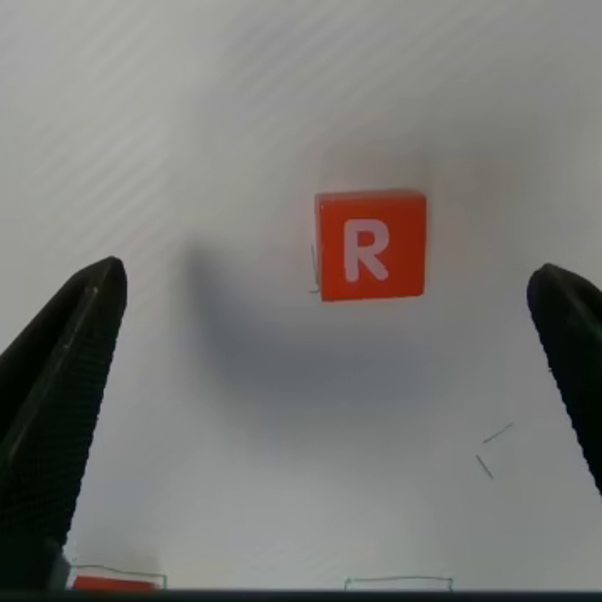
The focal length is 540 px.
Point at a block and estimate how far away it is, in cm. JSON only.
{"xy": [370, 223], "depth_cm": 14.8}
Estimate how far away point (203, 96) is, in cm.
15.1
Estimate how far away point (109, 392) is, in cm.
18.0
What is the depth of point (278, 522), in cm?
19.9
